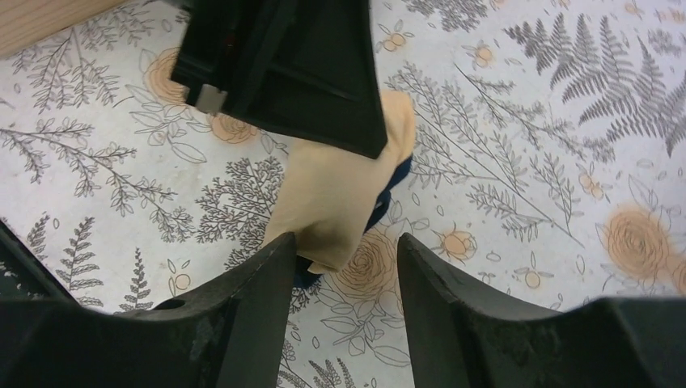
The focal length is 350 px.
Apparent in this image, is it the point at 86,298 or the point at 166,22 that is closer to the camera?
the point at 86,298

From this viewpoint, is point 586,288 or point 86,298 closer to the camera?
point 86,298

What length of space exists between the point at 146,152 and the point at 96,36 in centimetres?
7.9

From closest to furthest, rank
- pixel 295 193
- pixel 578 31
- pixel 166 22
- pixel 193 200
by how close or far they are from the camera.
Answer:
pixel 295 193 < pixel 193 200 < pixel 166 22 < pixel 578 31

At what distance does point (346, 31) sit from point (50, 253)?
0.559 ft

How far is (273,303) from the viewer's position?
0.353 feet

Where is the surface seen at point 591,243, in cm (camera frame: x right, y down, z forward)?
(14.7, 2.7, 20.8)

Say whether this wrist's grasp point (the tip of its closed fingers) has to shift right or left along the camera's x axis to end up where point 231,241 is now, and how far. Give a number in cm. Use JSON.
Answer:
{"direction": "left", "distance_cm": 5.8}

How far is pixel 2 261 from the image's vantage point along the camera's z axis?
160mm

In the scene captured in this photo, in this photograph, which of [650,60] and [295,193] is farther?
[650,60]

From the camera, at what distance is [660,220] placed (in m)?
0.219

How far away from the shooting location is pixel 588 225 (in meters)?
0.211

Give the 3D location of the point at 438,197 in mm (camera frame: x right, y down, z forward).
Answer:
(53, 0, 202)

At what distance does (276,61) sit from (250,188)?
0.083 m

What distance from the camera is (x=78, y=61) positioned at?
193 mm

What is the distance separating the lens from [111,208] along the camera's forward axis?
0.571ft

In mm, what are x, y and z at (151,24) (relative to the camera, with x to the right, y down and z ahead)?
(-115, -103, 205)

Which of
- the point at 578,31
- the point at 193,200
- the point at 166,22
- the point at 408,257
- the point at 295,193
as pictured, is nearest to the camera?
the point at 408,257

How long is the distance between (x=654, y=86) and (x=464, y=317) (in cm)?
29.1

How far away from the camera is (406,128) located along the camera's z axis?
19.6 centimetres

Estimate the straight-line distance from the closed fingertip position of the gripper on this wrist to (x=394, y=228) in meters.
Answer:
0.051

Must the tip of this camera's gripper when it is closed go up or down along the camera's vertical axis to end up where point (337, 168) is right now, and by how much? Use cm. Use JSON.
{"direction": "up", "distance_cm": 3.2}

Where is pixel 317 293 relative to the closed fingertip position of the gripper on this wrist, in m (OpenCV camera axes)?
(-0.014, 0.030, 0.028)

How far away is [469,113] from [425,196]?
0.211ft

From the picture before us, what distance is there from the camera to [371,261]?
0.186 metres

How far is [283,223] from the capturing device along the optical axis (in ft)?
0.518

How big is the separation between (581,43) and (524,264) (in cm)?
17.4
